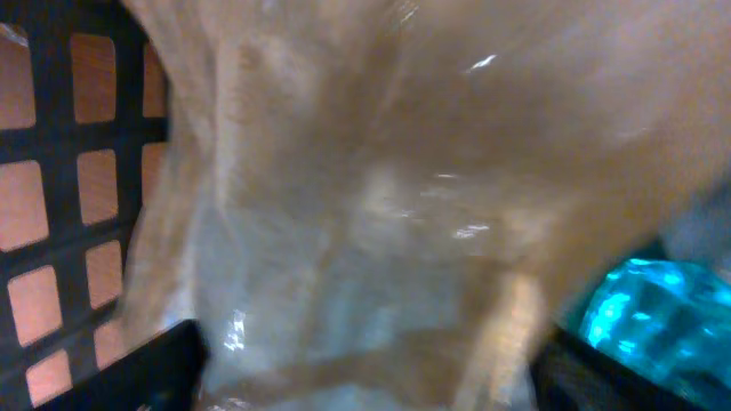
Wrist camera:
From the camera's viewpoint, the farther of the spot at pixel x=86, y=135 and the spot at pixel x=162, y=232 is the spot at pixel x=162, y=232.
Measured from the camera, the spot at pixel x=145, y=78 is 13 cm away.
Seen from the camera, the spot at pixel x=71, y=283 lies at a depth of 13 cm.
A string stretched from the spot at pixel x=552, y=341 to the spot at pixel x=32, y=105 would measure 15 cm.
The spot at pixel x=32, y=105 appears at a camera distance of 10 cm.
